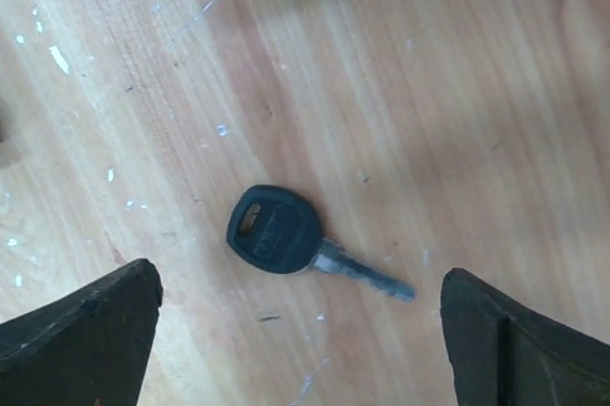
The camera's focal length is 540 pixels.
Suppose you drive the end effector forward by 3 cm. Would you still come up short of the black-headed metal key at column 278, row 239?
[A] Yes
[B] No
B
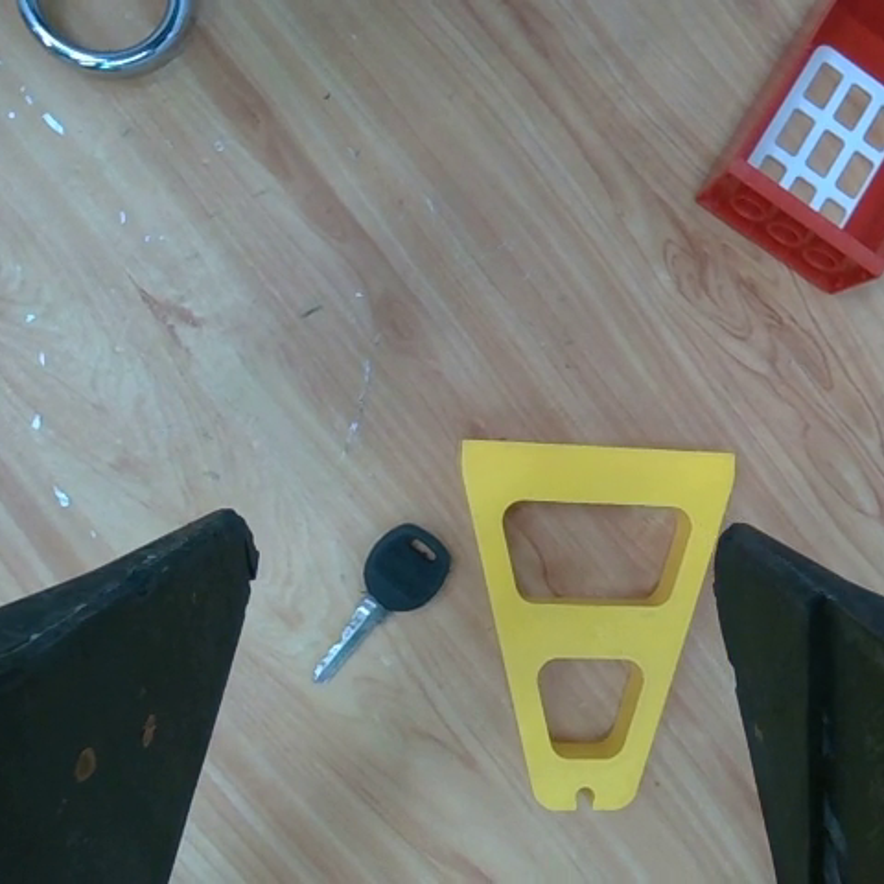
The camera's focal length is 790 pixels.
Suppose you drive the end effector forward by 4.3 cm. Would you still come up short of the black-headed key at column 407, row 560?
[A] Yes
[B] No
A
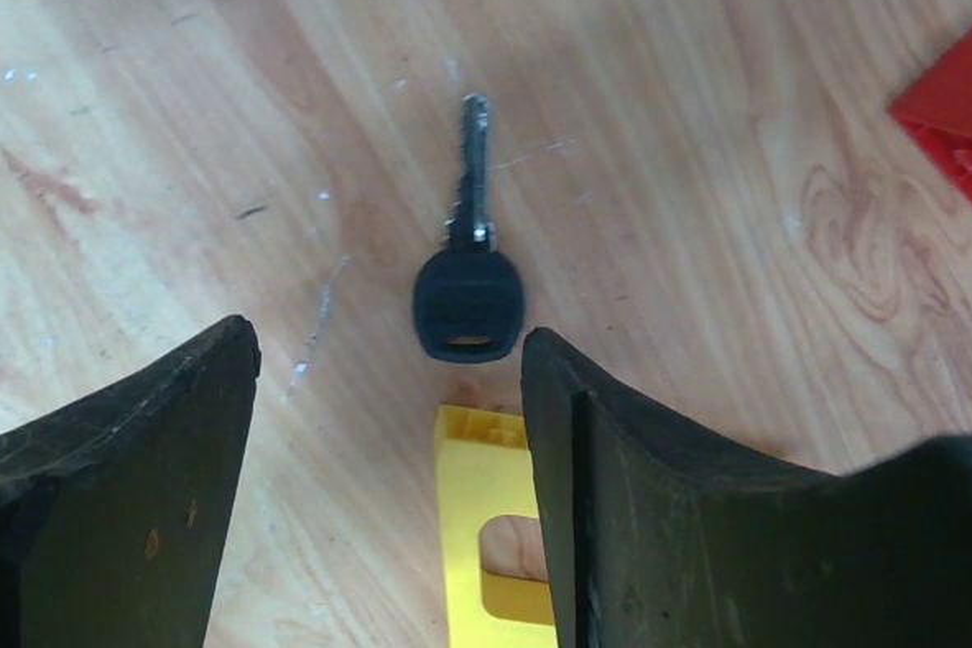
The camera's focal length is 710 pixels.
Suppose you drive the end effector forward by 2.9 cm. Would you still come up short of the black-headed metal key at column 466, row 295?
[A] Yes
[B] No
B
